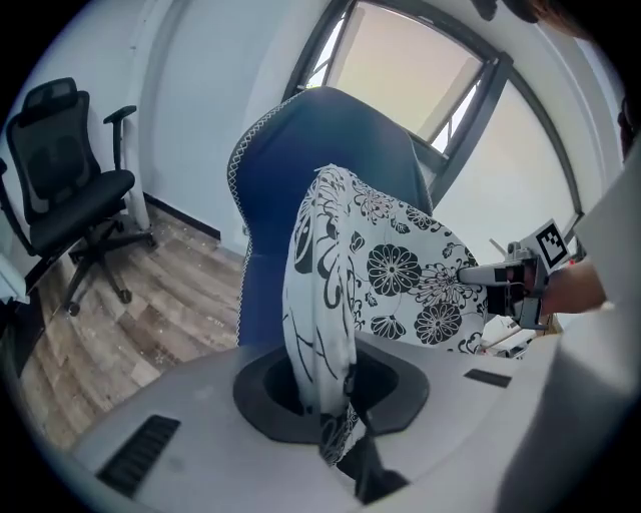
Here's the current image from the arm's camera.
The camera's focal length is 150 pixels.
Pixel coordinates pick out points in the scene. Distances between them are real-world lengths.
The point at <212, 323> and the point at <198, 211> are sixty-three centimetres apart.
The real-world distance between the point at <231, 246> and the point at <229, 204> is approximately twenty-five centimetres.
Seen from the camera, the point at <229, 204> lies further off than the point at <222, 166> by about thirteen centimetres.
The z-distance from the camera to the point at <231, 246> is eighty centimetres.
